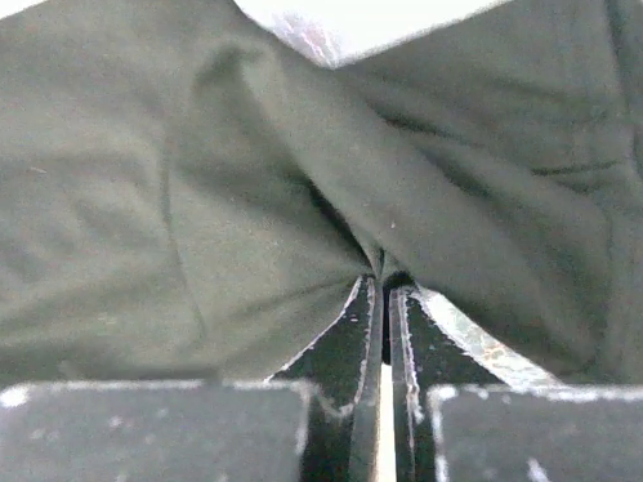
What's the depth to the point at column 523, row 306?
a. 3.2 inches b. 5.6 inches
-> b.
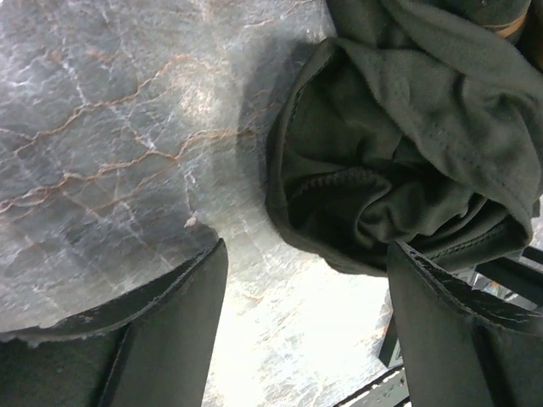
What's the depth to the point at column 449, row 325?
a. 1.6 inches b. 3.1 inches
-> b.
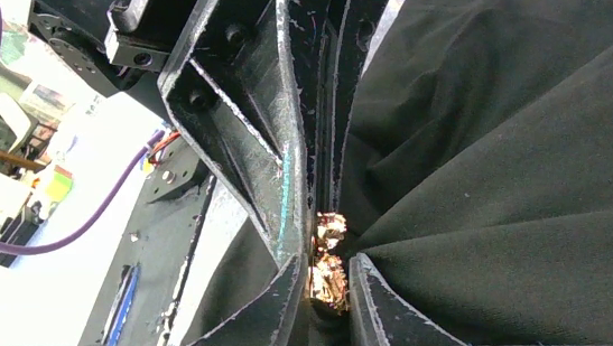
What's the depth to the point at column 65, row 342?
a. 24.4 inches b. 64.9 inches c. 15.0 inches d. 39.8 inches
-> c.
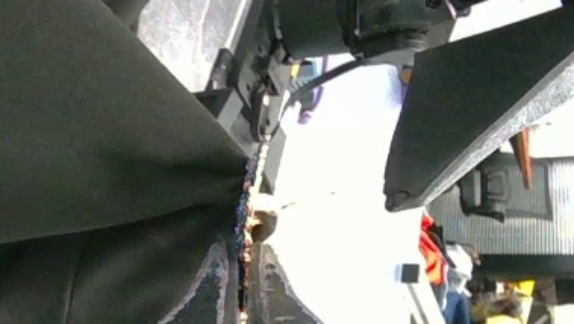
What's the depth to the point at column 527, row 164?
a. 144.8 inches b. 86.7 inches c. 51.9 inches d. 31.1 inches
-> a.
